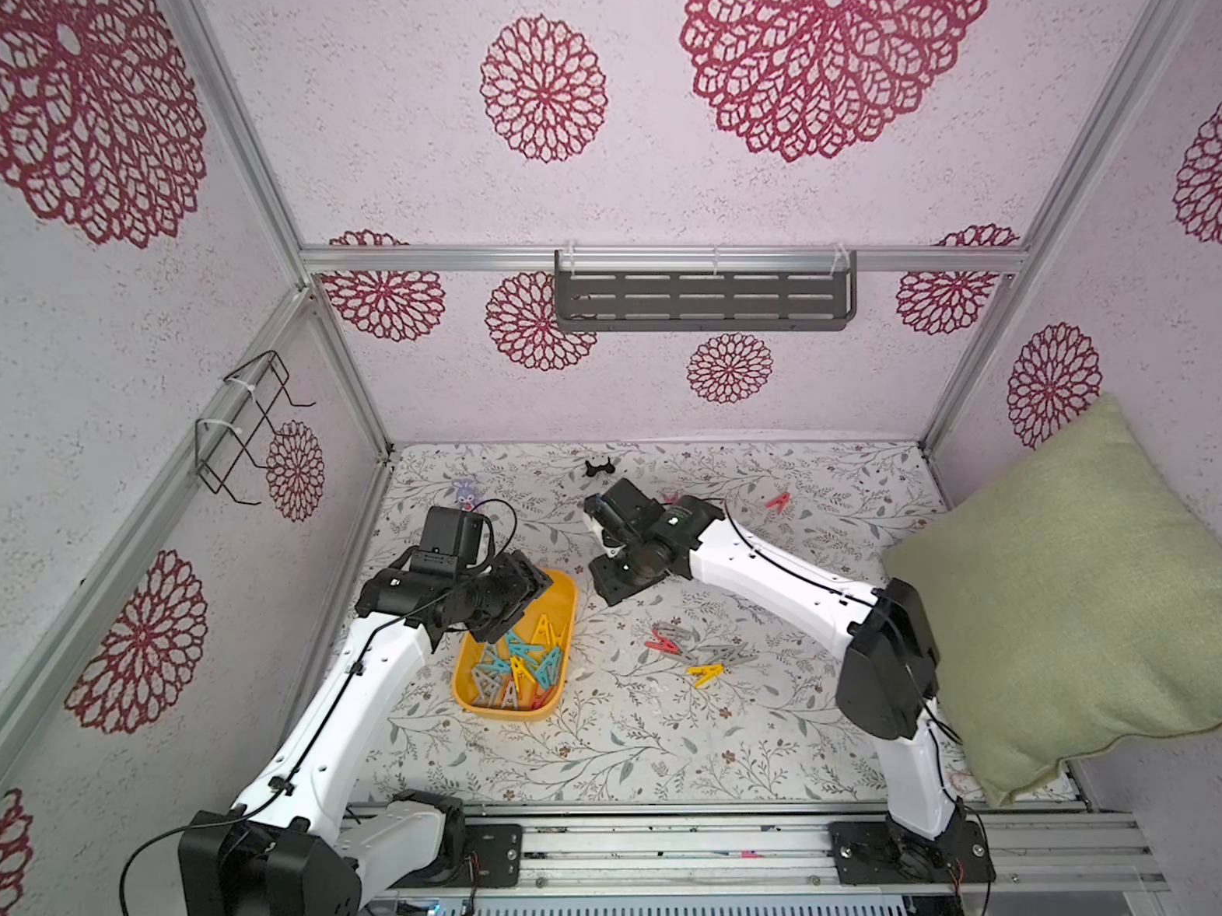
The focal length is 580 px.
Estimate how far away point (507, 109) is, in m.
0.801
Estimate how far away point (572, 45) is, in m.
0.746
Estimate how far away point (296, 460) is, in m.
0.979
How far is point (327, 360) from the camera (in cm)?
106.9
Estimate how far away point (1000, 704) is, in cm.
76.0
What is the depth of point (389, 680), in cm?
48.7
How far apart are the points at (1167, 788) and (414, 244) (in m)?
1.314
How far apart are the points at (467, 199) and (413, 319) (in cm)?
25.4
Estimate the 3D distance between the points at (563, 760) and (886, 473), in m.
0.844
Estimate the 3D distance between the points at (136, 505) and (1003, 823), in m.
1.165
